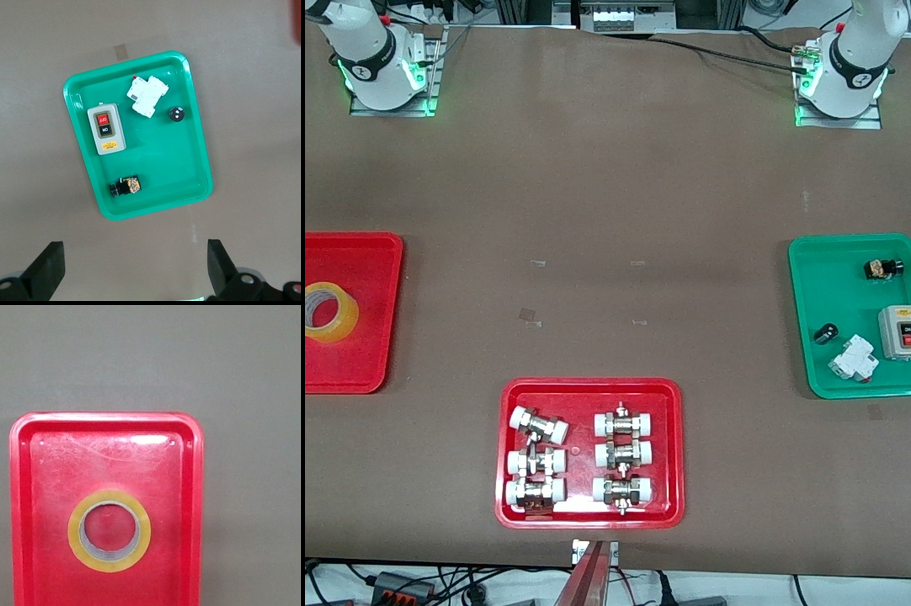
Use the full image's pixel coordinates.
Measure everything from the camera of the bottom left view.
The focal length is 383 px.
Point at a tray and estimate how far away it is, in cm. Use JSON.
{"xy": [35, 593], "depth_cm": 57.1}
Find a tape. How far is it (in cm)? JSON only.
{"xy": [110, 532], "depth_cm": 56.3}
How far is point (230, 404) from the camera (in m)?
0.54
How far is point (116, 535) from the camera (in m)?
0.56
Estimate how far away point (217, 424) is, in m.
0.55
